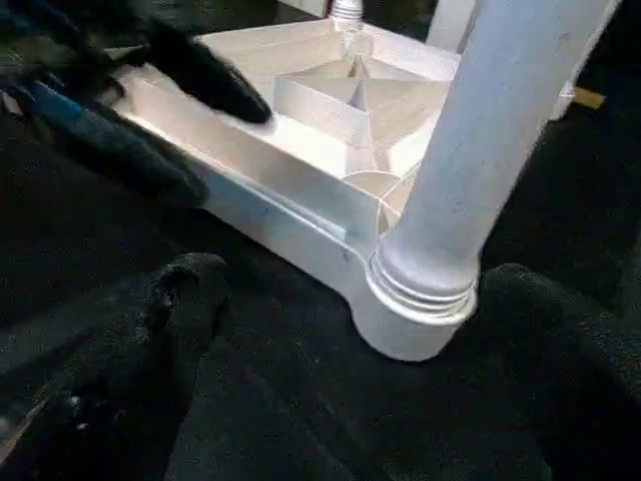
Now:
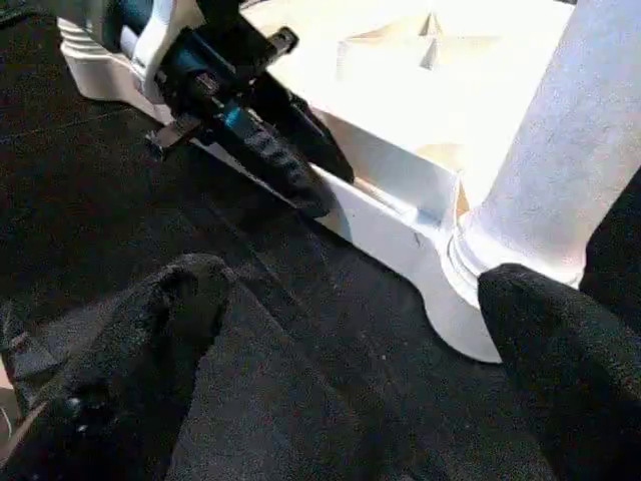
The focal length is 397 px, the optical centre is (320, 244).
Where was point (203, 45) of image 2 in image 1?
moved
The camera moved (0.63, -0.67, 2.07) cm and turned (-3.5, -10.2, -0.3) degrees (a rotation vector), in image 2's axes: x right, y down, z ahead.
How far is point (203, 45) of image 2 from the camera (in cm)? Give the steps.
In image 1: it moved, so can't triangulate
Estimated depth ≈ 23.2 cm
